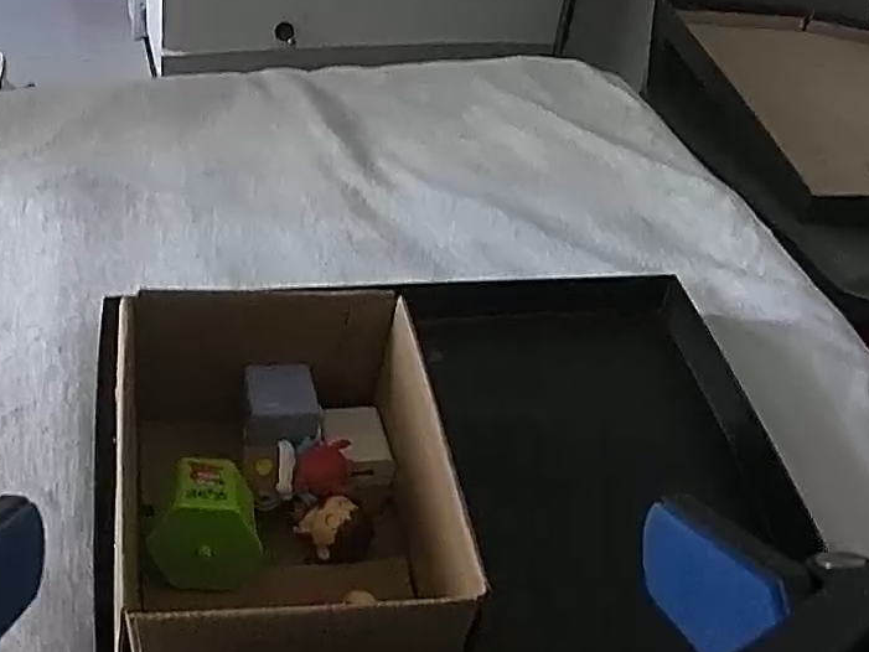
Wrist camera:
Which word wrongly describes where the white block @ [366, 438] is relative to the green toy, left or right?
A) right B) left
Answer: B)
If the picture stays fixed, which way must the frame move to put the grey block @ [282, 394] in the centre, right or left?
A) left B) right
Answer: A)
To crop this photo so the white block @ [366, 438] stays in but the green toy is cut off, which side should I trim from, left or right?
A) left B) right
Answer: A)
